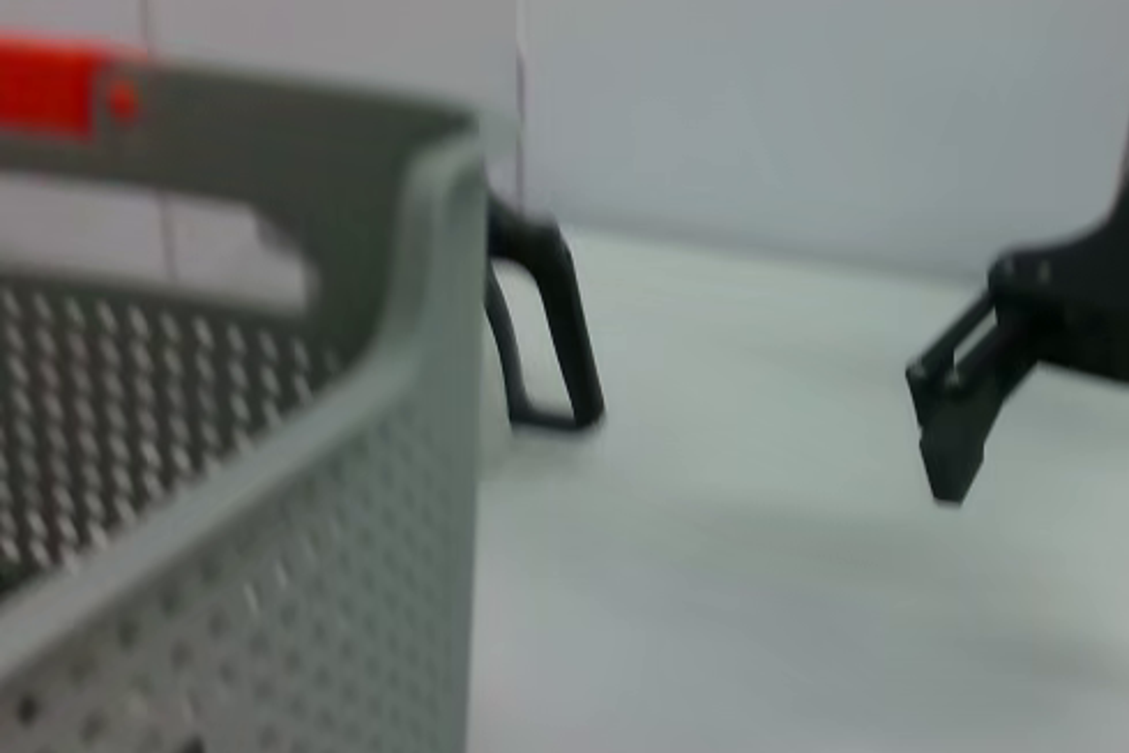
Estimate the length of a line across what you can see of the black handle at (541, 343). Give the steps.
Physical span ≈ 9.4 cm
Edges: (512, 211), (561, 431)
Apparent span = √((561 - 512)² + (431 - 211)²) = 225 px
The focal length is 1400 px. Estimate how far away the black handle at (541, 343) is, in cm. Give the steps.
Distance = focal length · physical span / apparent span = 1400 · 9.4 / 225 = 58.5 cm
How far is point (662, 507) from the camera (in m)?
0.567
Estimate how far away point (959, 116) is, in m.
0.852
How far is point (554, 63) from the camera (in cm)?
88.9
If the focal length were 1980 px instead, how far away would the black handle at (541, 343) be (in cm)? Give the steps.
Distance = focal length · physical span / apparent span = 1980 · 9.4 / 225 = 82.7 cm
